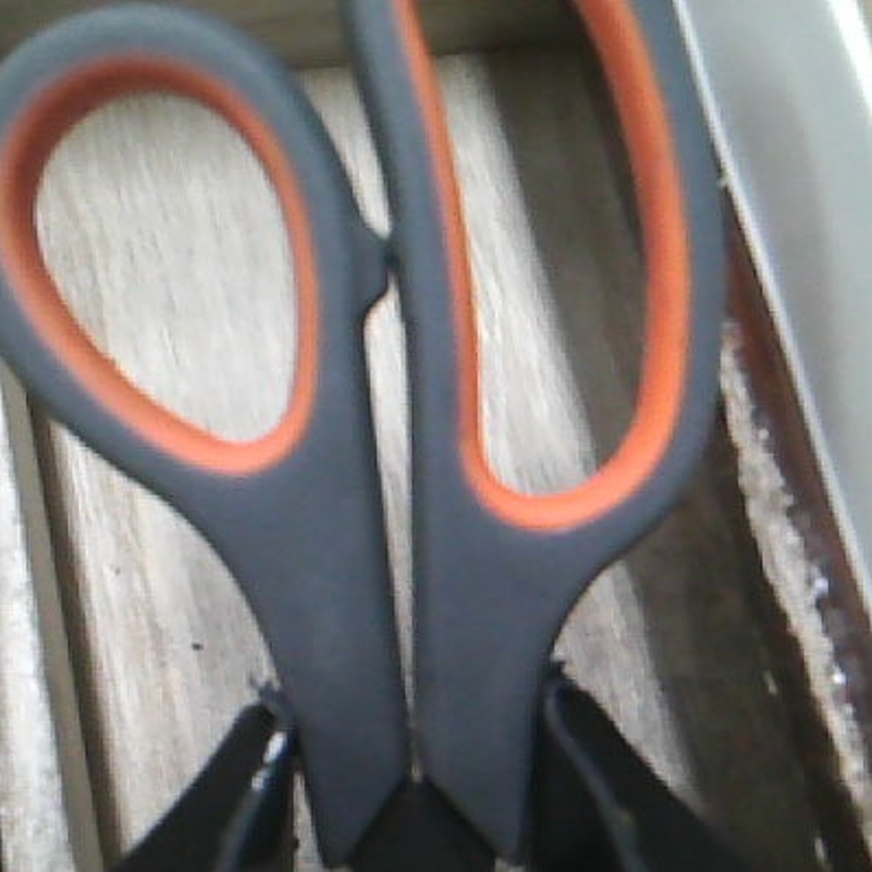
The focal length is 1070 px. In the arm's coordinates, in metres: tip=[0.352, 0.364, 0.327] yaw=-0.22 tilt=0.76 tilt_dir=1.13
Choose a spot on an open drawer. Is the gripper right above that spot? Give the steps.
Open drawer: pixel (171, 272)
Where the gripper would land: (415, 779)
Gap right in the image: about -0.031 m
Gap up in the image: about 0.109 m
Image right, in the arm's axes = (cos(yaw), sin(yaw)) = (cos(-0.22), sin(-0.22)) = (0.976, -0.218)
Image up, in the arm's axes = (-sin(yaw), cos(yaw)) = (0.218, 0.976)
Move = gap right * image right + gap up * image up = -0.031 * (0.976, -0.218) + 0.109 * (0.218, 0.976) = (-0.006, 0.113) m
Goal = tip + move = (0.352, 0.364) + (-0.006, 0.113) = (0.346, 0.477) m
Distance to move = sqrt((-0.006)^2 + 0.113^2) = 0.113 m
Lined up (within 0.02 m)? 0.113 >= 0.02, so no
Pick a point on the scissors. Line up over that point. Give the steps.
Scissors: pixel (340, 621)
Where the gripper would land: (415, 779)
Gap right in the image: about -0.011 m
Gap up in the image: about 0.013 m
Image right, in the arm's axes = (cos(yaw), sin(yaw)) = (cos(-0.22), sin(-0.22)) = (0.976, -0.218)
Image up, in the arm's axes = (-sin(yaw), cos(yaw)) = (0.218, 0.976)
Move = gap right * image right + gap up * image up = -0.011 * (0.976, -0.218) + 0.013 * (0.218, 0.976) = (-0.008, 0.015) m
Goal = tip + move = (0.352, 0.364) + (-0.008, 0.015) = (0.344, 0.379) m
Distance to move = sqrt((-0.008)^2 + 0.015^2) = 0.017 m
Lined up before the move (within 0.02 m)? 0.017 < 0.02, so yes
